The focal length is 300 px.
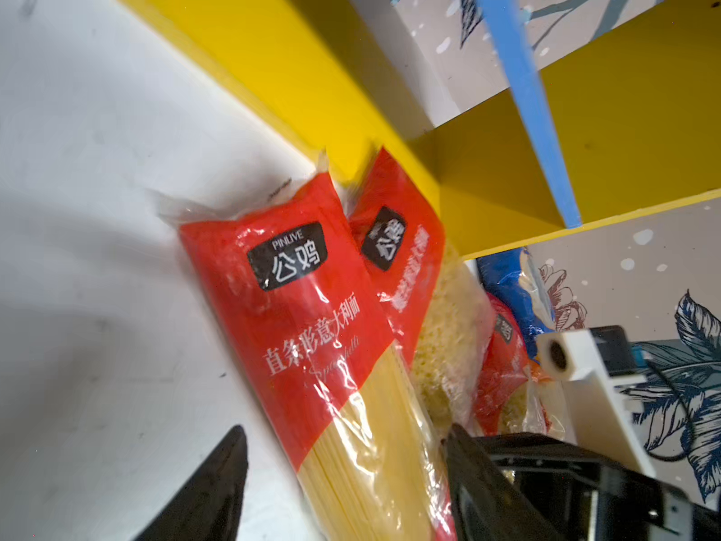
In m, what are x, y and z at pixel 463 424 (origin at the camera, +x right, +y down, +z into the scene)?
(0.087, 0.122, 0.267)

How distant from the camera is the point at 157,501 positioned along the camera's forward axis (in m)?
0.12

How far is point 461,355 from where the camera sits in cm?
27.6

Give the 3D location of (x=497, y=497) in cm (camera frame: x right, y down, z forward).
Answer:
(2.9, 4.6, 6.9)

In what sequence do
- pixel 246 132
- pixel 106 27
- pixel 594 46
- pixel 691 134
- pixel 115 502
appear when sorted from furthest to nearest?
pixel 594 46 > pixel 691 134 > pixel 246 132 > pixel 106 27 > pixel 115 502

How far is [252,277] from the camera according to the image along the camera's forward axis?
0.435 ft

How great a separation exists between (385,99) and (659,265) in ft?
2.26

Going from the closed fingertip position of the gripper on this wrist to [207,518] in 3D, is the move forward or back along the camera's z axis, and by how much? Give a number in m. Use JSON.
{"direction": "back", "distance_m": 0.027}

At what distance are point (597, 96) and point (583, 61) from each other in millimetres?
52

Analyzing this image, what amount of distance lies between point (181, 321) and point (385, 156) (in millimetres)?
204

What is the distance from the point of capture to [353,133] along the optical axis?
26.2cm

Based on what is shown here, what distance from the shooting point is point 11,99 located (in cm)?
10.3

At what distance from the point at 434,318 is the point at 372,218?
0.09m

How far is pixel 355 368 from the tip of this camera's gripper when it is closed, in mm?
63

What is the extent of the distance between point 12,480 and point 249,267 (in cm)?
9.5

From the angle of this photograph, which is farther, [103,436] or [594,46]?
[594,46]

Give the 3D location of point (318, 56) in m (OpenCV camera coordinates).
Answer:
(-0.035, -0.165, 0.245)

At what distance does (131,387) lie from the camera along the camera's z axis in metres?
0.12

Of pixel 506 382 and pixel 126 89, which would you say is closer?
pixel 126 89

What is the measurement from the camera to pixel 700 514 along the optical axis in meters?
0.19

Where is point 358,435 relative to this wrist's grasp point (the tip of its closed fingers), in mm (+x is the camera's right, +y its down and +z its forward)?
(4, 28, 59)

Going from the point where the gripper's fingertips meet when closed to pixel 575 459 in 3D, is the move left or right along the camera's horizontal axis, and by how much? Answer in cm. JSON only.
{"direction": "right", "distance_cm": 12.7}

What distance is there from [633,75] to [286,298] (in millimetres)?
380

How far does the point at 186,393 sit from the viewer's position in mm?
132

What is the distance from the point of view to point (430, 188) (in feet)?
1.24

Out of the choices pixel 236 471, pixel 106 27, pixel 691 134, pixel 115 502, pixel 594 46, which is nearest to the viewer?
pixel 236 471

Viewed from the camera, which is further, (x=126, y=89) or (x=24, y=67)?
(x=126, y=89)
